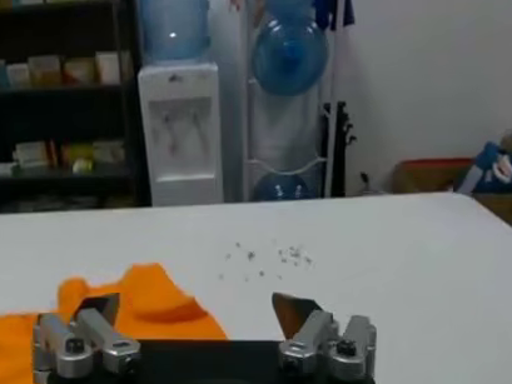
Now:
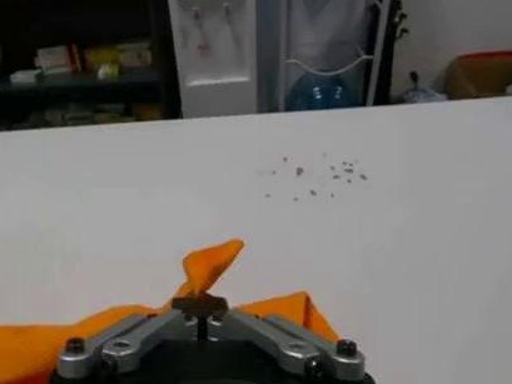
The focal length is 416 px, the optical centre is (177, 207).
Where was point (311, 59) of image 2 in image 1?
[271, 160]
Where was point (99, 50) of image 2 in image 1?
[75, 147]
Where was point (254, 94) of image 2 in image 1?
[221, 190]
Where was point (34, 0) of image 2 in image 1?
[17, 101]
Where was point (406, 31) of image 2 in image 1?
[354, 139]
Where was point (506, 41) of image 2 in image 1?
[440, 150]
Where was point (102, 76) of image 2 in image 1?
[76, 170]
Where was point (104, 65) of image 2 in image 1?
[79, 160]
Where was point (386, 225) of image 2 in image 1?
[329, 304]
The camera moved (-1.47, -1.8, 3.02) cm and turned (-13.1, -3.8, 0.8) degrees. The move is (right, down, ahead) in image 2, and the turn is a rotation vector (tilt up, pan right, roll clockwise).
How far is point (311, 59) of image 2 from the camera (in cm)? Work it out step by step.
In image 1: (271, 160)
Lens distortion: small
Without the rotation = (271, 160) rotated by (13.1, 3.8, -0.8) degrees = (305, 56)
Disparity in x = 305 − 311 = -6 px, too small to triangulate
Depth by eye ≈ 177.1 cm
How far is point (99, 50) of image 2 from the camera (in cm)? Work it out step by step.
In image 1: (75, 147)
Lens distortion: small
Without the rotation = (75, 147) rotated by (13.1, 3.8, -0.8) degrees = (97, 48)
Disparity in x = 97 − 99 = -2 px, too small to triangulate
Depth by eye ≈ 179.8 cm
